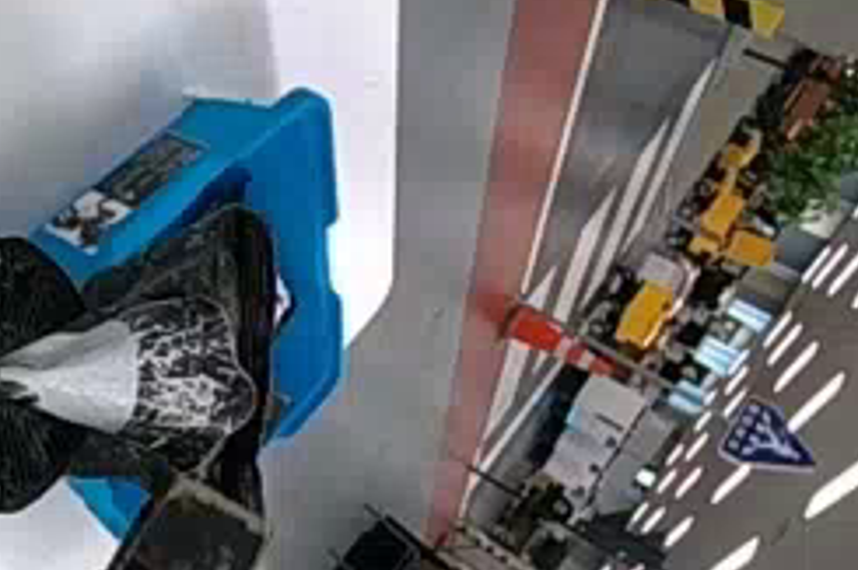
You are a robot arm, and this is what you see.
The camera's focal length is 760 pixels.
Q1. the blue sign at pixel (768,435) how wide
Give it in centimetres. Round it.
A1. roughly 39 cm

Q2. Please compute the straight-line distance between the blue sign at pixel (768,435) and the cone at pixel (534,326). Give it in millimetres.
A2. roughly 1526 mm

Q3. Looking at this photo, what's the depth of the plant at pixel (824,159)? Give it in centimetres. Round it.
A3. roughly 923 cm

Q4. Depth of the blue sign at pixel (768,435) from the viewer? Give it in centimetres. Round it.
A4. roughly 450 cm

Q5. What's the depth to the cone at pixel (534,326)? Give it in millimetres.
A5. roughly 5003 mm

